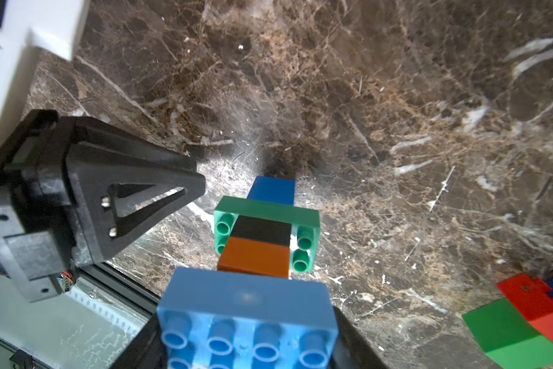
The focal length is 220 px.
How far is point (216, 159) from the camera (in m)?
0.193
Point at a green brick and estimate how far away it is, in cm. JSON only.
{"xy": [302, 218], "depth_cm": 12.9}
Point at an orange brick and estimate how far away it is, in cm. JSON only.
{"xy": [248, 256], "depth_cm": 10.3}
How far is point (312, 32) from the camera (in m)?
0.138
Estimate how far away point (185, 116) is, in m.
0.182
